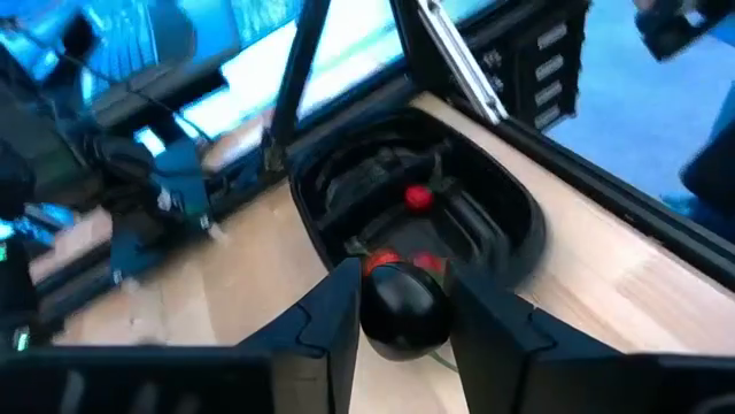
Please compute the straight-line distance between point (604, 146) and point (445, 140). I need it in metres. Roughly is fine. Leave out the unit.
1.21
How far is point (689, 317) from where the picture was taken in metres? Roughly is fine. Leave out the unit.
0.23
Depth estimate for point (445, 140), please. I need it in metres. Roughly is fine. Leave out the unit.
0.35
